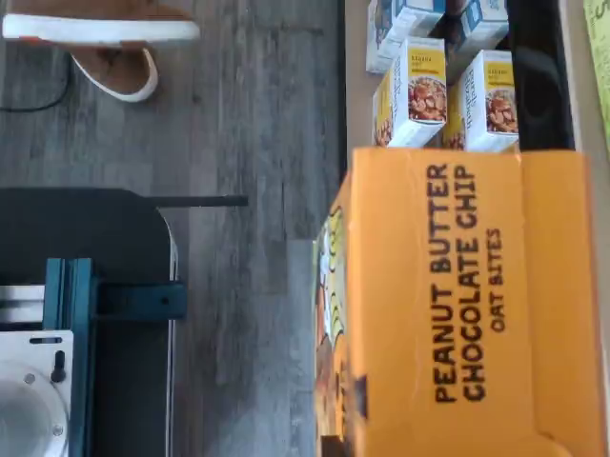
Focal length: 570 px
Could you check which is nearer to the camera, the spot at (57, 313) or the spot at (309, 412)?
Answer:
The spot at (57, 313).
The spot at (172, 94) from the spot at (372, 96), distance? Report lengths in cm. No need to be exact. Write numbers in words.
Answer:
Thirty-seven centimetres.
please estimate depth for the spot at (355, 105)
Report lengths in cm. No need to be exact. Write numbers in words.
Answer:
One hundred four centimetres.
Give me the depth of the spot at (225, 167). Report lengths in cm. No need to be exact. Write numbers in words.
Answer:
One hundred five centimetres.
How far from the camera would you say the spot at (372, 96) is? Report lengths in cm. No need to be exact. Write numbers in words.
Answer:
One hundred four centimetres.
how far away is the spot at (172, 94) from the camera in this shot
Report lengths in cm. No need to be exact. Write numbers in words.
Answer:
One hundred eight centimetres.
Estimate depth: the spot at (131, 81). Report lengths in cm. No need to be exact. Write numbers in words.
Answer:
One hundred one centimetres.
